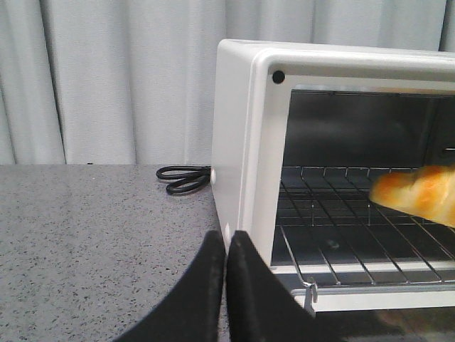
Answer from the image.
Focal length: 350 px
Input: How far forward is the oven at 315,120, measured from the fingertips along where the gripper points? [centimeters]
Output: roughly 36.6 centimeters
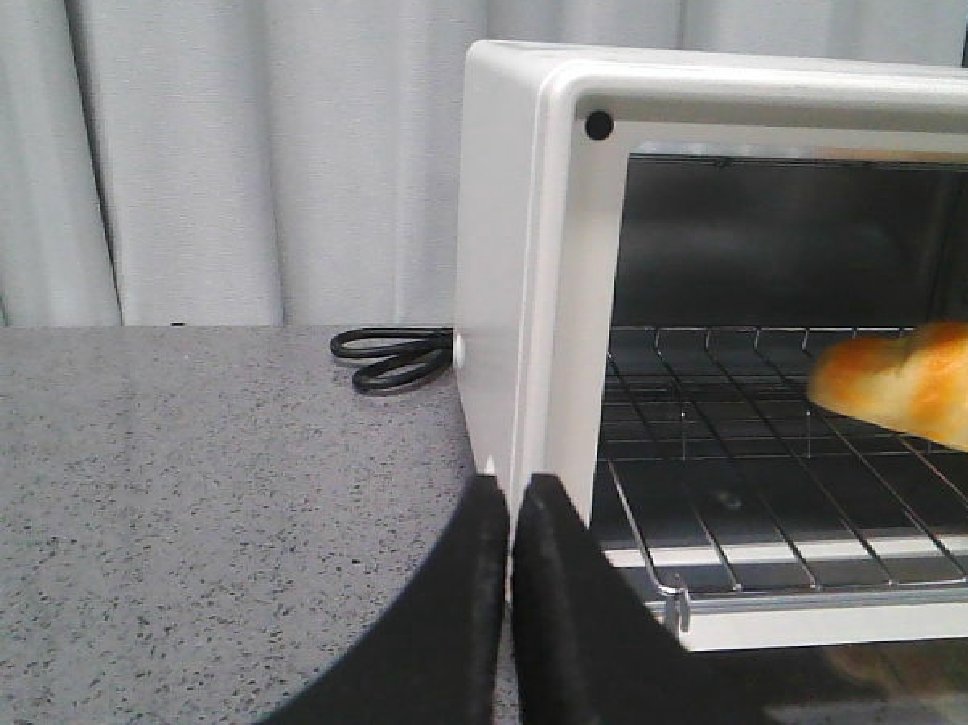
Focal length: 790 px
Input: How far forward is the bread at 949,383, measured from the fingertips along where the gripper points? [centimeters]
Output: roughly 16.1 centimeters
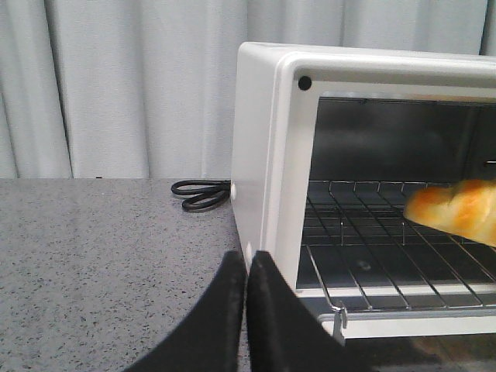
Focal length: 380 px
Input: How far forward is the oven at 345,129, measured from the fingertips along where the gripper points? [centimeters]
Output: roughly 36.5 centimeters
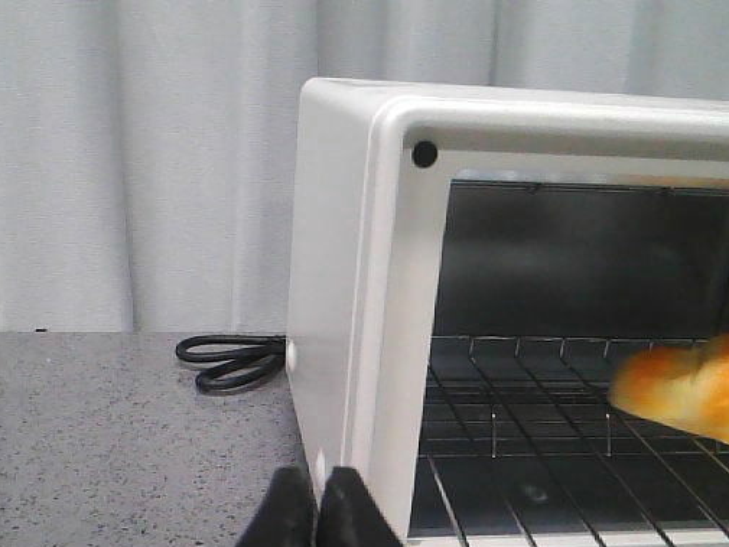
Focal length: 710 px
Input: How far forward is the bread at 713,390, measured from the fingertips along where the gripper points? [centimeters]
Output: roughly 16.2 centimeters
